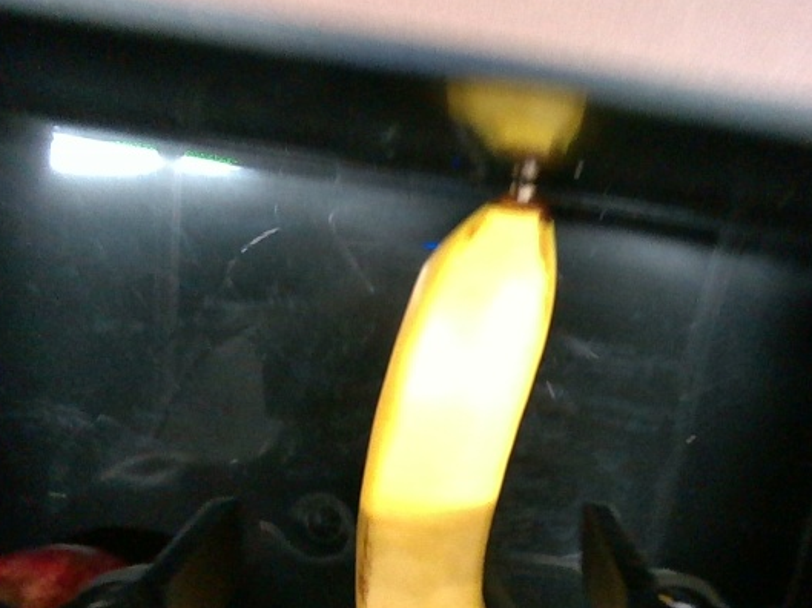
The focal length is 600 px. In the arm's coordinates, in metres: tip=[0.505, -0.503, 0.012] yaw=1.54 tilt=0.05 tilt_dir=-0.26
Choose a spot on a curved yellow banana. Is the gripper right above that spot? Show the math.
Curved yellow banana: pixel (476, 323)
Where the gripper would land: (411, 535)
Error right in the image ≈ 0.018 m
Error up in the image ≈ 0.063 m
Image right, in the arm's axes = (cos(yaw), sin(yaw)) = (cos(1.54), sin(1.54)) = (0.031, 1.000)
Image up, in the arm's axes = (-sin(yaw), cos(yaw)) = (-1.000, 0.031)
Move = error right * image right + error up * image up = 0.018 * (0.031, 1.000) + 0.063 * (-1.000, 0.031) = (-0.062, 0.020) m
New position = tip + move = (0.505, -0.503) + (-0.062, 0.020) = (0.443, -0.483) m
Length of the move = sqrt((-0.062)^2 + 0.020^2) = 0.065 m
Lined up (within 0.02 m)? 0.065 >= 0.02, so no
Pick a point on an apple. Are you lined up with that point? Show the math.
Apple: pixel (33, 581)
Where the gripper would land: (411, 535)
Error right in the image ≈ -0.098 m
Error up in the image ≈ -0.005 m
Image right, in the arm's axes = (cos(yaw), sin(yaw)) = (cos(1.54), sin(1.54)) = (0.031, 1.000)
Image up, in the arm's axes = (-sin(yaw), cos(yaw)) = (-1.000, 0.031)
Move = error right * image right + error up * image up = -0.098 * (0.031, 1.000) + (-0.005) * (-1.000, 0.031) = (0.002, -0.098) m
New position = tip + move = (0.505, -0.503) + (0.002, -0.098) = (0.507, -0.601) m
Length of the move = sqrt(0.002^2 + (-0.098)^2) = 0.098 m
Lined up (within 0.02 m)? 0.098 >= 0.02, so no
